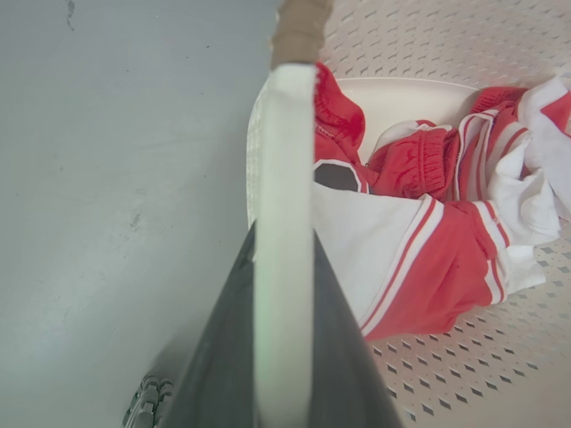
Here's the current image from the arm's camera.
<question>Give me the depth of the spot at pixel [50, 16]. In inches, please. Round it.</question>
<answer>14</answer>
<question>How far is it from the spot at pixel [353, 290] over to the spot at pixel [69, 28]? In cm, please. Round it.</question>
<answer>48</answer>
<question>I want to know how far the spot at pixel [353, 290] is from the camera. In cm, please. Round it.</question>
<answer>20</answer>
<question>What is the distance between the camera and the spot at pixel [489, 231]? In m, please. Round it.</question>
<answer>0.23</answer>
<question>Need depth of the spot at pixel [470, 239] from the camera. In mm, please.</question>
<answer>222</answer>
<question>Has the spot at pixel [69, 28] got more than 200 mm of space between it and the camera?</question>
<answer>yes</answer>
